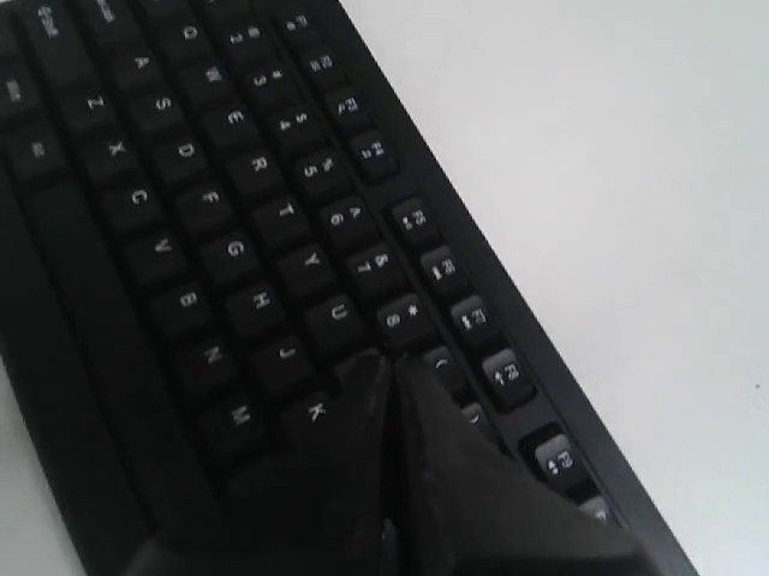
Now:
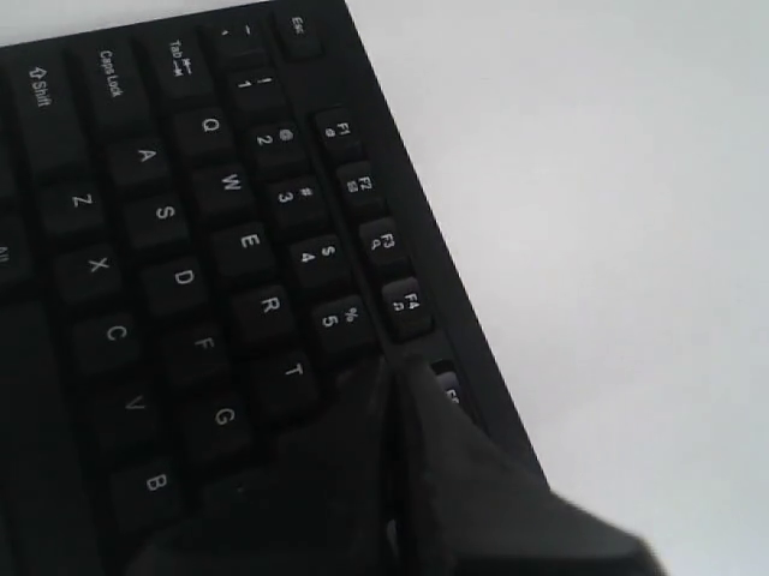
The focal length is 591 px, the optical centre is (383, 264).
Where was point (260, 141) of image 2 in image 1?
[233, 40]
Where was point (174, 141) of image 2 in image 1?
[162, 49]
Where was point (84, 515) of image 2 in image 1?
[136, 334]
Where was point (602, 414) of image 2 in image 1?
[562, 237]
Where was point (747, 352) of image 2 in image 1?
[689, 173]
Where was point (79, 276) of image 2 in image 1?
[103, 161]
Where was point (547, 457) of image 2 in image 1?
[517, 276]
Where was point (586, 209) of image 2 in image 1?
[531, 73]
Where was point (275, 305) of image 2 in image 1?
[264, 166]
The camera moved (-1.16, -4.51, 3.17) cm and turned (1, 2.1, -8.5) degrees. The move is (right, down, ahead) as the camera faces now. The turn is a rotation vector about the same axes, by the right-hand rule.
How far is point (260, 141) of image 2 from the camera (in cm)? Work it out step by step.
Match in image 1: (233, 40)
Lens distortion: small
Corrected for the turn = (233, 40) rotated by (-1, -2.1, 8.5) degrees = (245, 28)
Shift in y = 28 - 141 = -113 px
Pixels from centre = 28 - 264 = -236 px
Depth = (focal length · move down - pixels from centre · move ahead) / shift = (591 · (-4.51) - (-236) · 3.17) / (-113) = (-2665.41 - (-748.12)) / (-113) = -1917.29 / (-113) = 17.0 cm
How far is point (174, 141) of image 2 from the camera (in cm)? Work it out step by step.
Match in image 1: (162, 49)
Lens distortion: small
Corrected for the turn = (162, 49) rotated by (-1, -2.1, 8.5) degrees = (173, 26)
Shift in y = 26 - 141 = -115 px
Pixels from centre = 26 - 264 = -238 px
Depth = (focal length · move down - pixels from centre · move ahead) / shift = (591 · (-4.51) - (-238) · 3.17) / (-115) = (-2665.41 - (-754.46)) / (-115) = -1910.95 / (-115) = 16.6 cm
